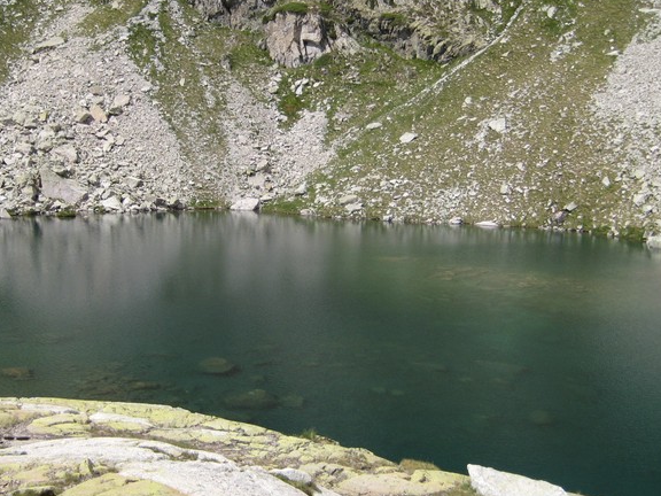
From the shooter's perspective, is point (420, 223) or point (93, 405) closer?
point (93, 405)

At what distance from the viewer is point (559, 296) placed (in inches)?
1840

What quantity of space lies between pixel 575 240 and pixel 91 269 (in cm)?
4736

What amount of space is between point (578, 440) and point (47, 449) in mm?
19396

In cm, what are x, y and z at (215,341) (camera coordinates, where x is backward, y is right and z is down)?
(-3578, -651, 526)

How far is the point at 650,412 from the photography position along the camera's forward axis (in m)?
28.1

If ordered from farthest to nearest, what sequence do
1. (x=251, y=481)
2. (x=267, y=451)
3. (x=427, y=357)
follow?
(x=427, y=357)
(x=267, y=451)
(x=251, y=481)

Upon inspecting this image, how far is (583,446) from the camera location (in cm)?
2517

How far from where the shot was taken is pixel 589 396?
2982 cm

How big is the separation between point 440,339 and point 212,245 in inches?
1243

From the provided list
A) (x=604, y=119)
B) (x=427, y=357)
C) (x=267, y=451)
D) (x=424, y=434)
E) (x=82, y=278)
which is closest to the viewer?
(x=267, y=451)

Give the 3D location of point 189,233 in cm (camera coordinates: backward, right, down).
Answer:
(-6875, -1537, -157)

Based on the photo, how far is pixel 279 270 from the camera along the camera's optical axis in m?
52.6

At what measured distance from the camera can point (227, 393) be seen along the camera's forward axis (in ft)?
95.1

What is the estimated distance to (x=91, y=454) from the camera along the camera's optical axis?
17.5 m

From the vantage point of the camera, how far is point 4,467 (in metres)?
15.5

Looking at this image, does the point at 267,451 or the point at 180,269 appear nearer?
the point at 267,451

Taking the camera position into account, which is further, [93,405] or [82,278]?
[82,278]

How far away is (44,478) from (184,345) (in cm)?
2030

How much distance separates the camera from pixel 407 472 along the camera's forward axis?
2143 cm

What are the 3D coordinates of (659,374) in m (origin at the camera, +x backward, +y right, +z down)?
(-32.39, 16.24, 6.25)

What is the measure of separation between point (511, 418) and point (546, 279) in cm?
2623

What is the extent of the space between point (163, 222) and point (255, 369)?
47.6 meters
